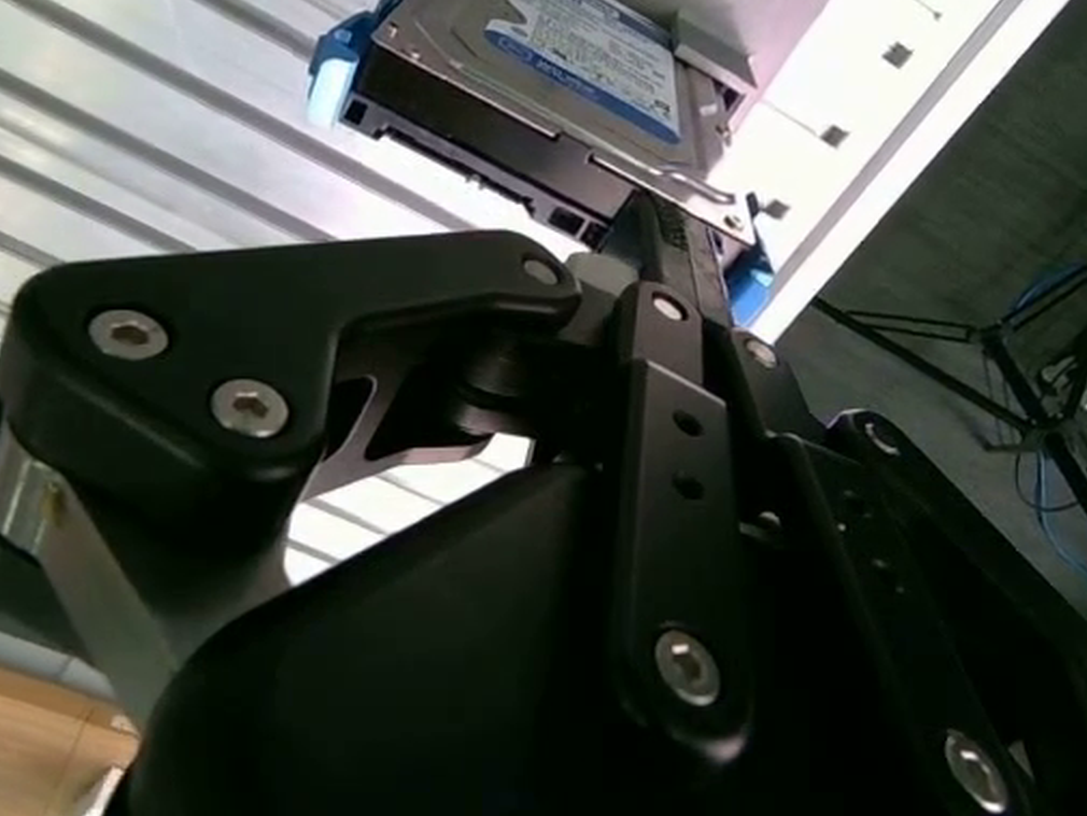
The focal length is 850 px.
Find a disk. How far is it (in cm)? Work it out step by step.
Pixel: (562, 61)
Opposite edges: (389, 15), (709, 173)
Size in the image = √((709 - 389)² + (173 - 15)²) = 357 px
Actual size ≈ 8.7 cm
Depth = focal length × actual size / size in the image = 850 × 8.7 / 357 = 20.7 cm
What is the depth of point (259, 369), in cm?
7.7
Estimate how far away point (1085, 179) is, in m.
1.22
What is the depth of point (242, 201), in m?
0.38
